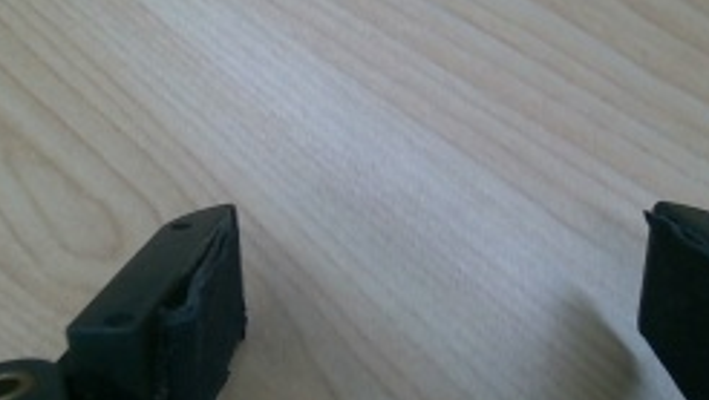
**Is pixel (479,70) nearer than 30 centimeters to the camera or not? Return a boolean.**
true

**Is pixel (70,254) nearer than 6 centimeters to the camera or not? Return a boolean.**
false

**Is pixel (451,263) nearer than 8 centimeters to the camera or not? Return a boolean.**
false

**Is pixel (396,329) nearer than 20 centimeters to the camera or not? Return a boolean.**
true

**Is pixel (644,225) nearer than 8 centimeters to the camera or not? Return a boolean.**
false

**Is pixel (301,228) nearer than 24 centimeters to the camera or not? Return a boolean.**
true

